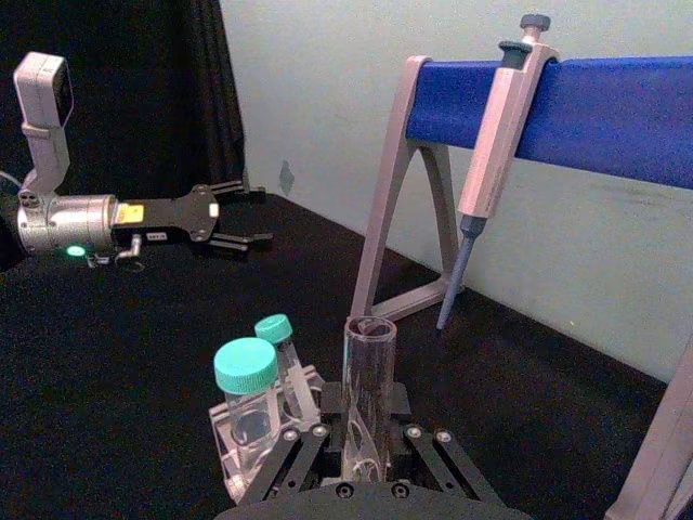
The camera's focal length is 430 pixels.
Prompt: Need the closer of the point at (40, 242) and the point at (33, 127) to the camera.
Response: The point at (33, 127).

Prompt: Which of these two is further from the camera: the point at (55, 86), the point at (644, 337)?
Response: The point at (644, 337).

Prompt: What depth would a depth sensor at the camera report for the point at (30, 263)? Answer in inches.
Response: 26.2 inches.

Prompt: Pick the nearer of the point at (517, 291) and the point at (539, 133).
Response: The point at (539, 133).

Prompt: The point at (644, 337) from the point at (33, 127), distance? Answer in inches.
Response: 21.6 inches.

